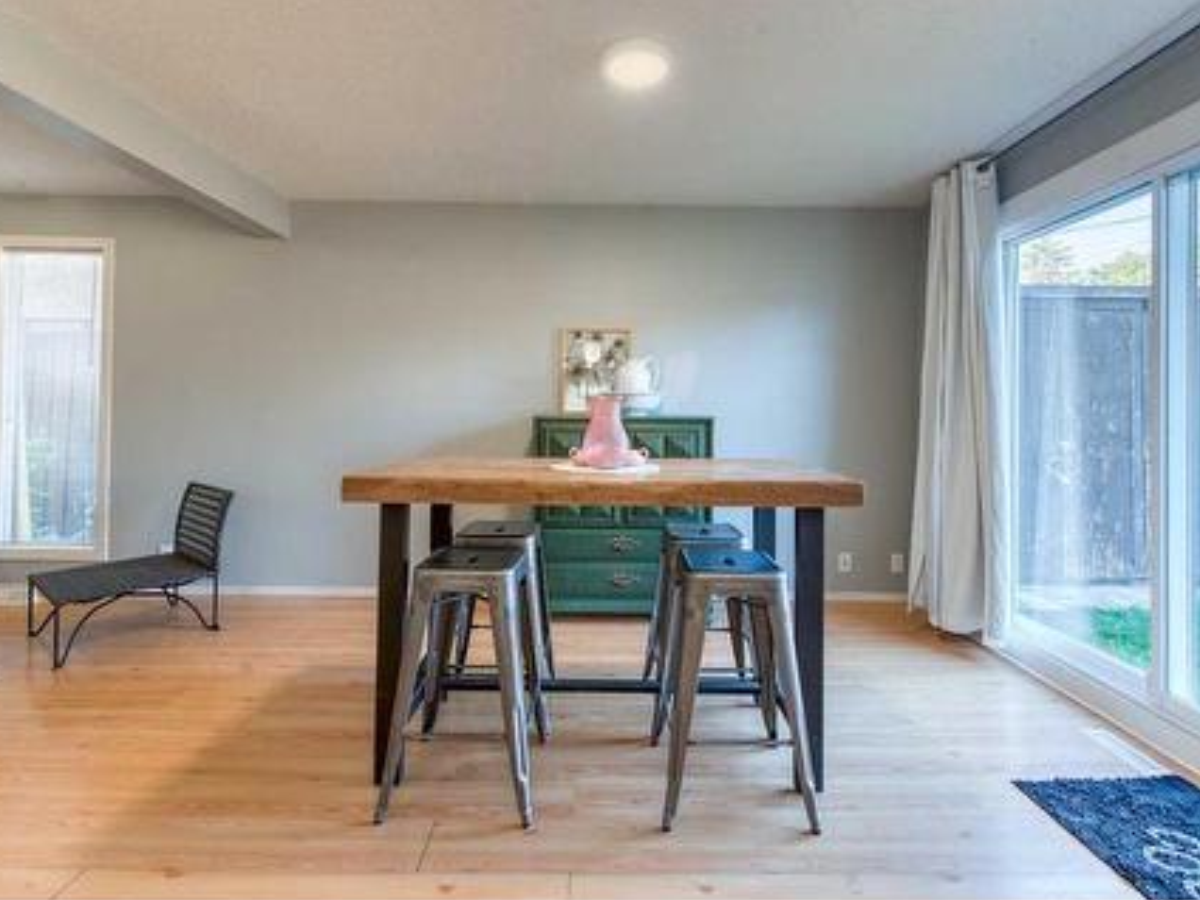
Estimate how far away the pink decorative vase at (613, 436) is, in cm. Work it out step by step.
Endpoints: (569, 458), (647, 458)
True span ≈ 25.2 cm
Span in the image = 647 - 569 = 78 px
Focal length ≈ 720 px
Distance from the camera = focal length × true span / span in the image = 720 × 25.2 / 78 = 232.6 cm
